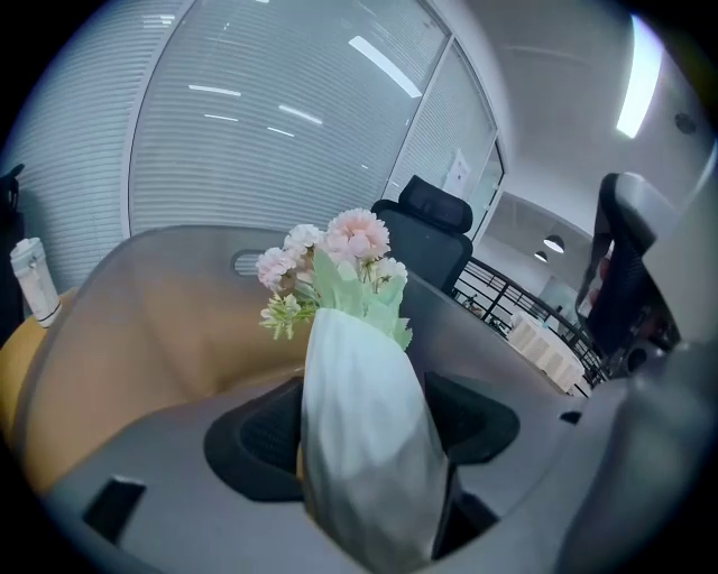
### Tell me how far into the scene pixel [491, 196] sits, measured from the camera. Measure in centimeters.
178.7 cm

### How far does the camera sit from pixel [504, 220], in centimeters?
434.7 cm

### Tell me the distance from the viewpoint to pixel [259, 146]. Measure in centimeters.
41.4 cm

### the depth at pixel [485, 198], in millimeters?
1702 mm

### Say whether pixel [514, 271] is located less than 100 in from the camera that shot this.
no

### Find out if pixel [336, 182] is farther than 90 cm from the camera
no

